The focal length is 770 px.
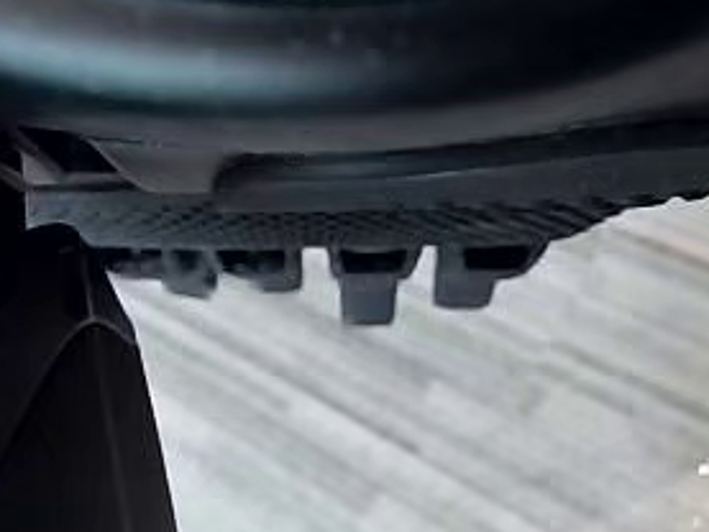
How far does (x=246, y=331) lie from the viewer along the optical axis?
0.671 metres

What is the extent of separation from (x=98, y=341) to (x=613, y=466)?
0.604 metres

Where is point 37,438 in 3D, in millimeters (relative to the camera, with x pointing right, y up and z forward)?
(-23, -13, 53)

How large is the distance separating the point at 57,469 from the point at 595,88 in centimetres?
4.7

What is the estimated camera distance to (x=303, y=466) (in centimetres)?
64.1

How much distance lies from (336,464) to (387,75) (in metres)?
0.612

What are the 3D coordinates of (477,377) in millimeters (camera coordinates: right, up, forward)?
(97, -91, 636)

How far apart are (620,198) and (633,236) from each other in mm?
584

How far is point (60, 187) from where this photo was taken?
6.7 centimetres

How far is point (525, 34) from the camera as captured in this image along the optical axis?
0.173 ft

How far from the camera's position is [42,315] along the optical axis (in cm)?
5.7

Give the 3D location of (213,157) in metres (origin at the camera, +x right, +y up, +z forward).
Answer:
(-0.011, 0.009, 0.063)

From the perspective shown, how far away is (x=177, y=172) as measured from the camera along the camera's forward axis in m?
0.065

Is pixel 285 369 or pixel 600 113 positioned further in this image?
pixel 285 369

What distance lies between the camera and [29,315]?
0.181 ft

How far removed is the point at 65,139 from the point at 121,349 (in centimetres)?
2.0

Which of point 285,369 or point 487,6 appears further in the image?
point 285,369

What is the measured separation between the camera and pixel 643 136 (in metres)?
0.067

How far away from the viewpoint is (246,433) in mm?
654

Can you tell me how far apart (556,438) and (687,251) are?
0.170 meters
